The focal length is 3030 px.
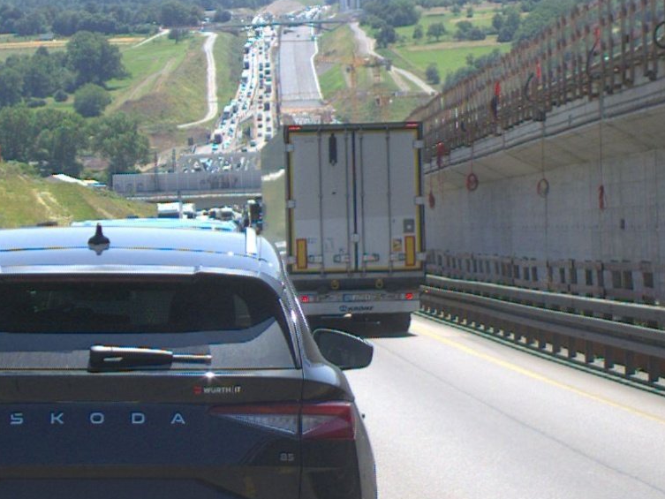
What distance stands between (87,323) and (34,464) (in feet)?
1.52

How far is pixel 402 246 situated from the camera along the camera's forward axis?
185 feet

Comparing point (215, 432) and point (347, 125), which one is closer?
point (215, 432)

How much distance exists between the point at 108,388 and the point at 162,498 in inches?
14.4

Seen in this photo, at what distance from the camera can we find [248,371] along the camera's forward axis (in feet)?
29.3

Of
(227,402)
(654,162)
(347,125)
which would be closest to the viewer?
(227,402)

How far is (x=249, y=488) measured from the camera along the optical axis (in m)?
8.94

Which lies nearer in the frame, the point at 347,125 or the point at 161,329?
the point at 161,329

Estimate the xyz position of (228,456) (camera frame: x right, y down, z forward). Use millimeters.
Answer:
(-305, 602, 8881)

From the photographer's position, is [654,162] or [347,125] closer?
[347,125]

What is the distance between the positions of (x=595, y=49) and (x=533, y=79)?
41.9 ft

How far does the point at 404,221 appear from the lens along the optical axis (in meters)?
56.5

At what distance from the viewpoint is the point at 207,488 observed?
8877mm

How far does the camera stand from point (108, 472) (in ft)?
29.0

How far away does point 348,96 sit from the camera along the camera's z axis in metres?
56.2

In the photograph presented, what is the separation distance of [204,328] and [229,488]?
52 centimetres

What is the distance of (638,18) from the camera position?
55801mm

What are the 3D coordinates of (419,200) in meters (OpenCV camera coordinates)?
(1.62, -0.91, 56.49)

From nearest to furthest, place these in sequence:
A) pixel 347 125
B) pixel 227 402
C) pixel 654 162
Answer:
pixel 227 402 → pixel 347 125 → pixel 654 162

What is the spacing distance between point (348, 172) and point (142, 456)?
156 ft

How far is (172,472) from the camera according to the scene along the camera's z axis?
29.1ft

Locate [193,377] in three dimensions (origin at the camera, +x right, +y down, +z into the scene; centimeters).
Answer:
(-41, 38, 894)

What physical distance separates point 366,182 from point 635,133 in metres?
6.94
